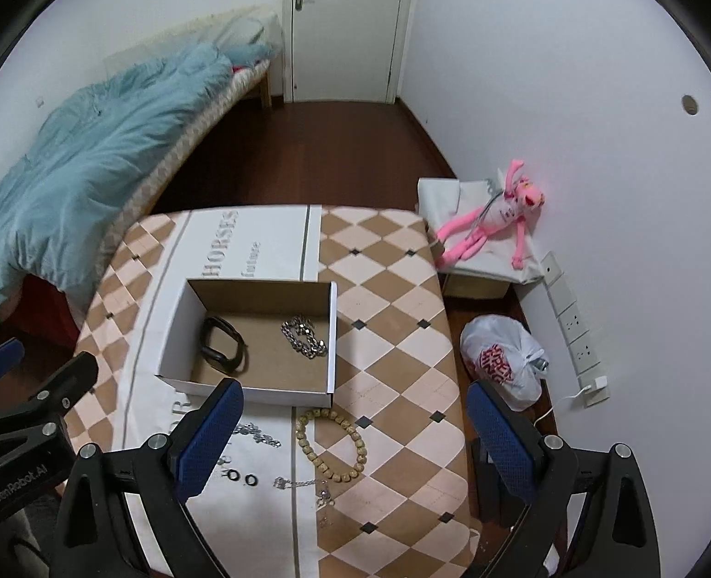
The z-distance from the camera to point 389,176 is 1.341 m.
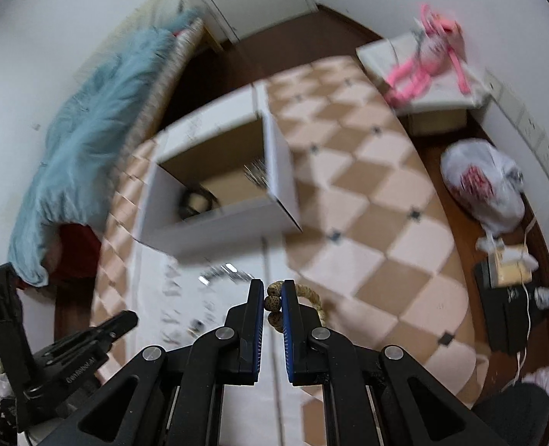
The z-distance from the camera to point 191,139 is 0.413 m.
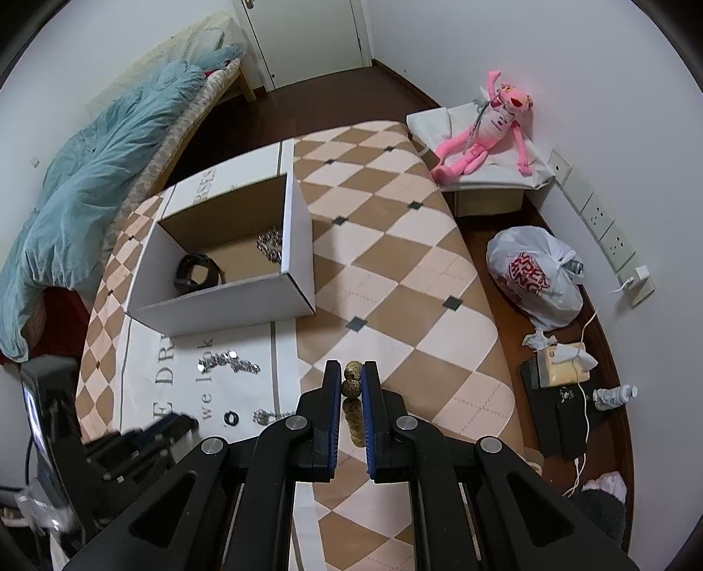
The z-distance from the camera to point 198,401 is 0.213 m.
